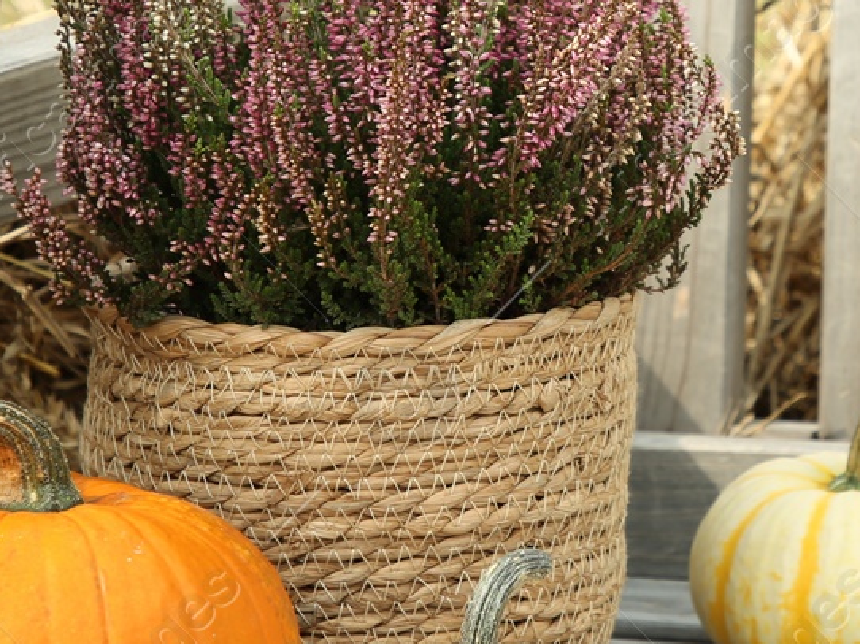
The estimated distance from the woven seagrass basket near (392, 473) to the pink heather flower near (376, 83) is 12 cm.
The distance between the lens and the pink heather flower near (376, 83) is 107 cm.
The surface at (380, 216) sits 105 cm from the camera.
The woven seagrass basket near (392, 473) lies at roughly 108 cm from the camera.
The estimated depth of the surface at (556, 571) from the camera is 111 cm.
The surface at (816, 611) sits 117 cm from the camera.
The Euclidean distance from the surface at (816, 611) to the surface at (286, 267) measures 22 cm.
Looking through the camera, the surface at (286, 267) is about 107 cm away.
